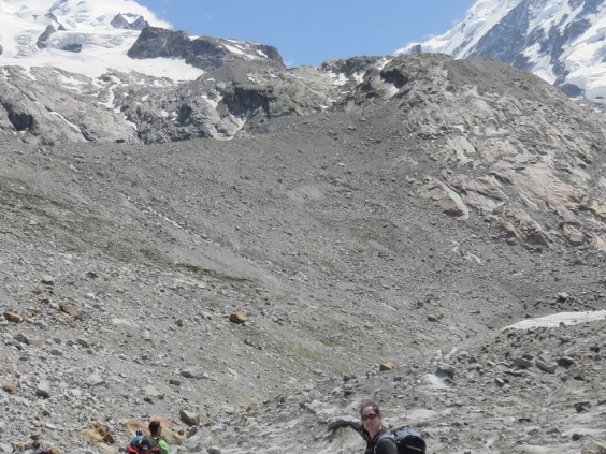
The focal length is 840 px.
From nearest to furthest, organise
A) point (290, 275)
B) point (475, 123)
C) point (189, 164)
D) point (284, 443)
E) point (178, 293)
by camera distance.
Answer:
point (284, 443)
point (178, 293)
point (290, 275)
point (189, 164)
point (475, 123)

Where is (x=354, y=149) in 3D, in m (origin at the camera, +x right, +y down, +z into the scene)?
(3.75, -5.70, 62.73)

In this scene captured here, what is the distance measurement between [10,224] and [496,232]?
32.3m

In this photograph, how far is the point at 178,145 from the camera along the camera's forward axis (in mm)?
56689

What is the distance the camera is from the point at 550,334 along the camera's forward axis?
24.9 metres

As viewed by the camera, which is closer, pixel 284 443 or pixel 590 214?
pixel 284 443

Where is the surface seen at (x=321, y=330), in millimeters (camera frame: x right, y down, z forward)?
(777, 4305, 34836)

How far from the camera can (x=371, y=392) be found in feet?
70.7

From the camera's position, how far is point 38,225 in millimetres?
35026

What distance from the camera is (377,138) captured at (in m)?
64.5

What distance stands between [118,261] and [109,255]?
0.69 meters

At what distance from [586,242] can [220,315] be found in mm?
32433

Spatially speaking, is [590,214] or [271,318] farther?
[590,214]

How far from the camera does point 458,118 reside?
68.2 m

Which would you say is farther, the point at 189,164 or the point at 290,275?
the point at 189,164

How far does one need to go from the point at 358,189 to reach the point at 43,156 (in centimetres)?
2080

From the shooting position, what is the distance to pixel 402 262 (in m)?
48.1

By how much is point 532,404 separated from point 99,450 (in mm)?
9878

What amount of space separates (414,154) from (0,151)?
1185 inches

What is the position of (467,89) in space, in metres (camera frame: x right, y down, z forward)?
(14.07, -11.72, 73.22)

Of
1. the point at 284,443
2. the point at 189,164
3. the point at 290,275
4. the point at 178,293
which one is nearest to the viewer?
the point at 284,443

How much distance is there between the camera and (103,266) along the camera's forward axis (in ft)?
108

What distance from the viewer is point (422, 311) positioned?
1644 inches
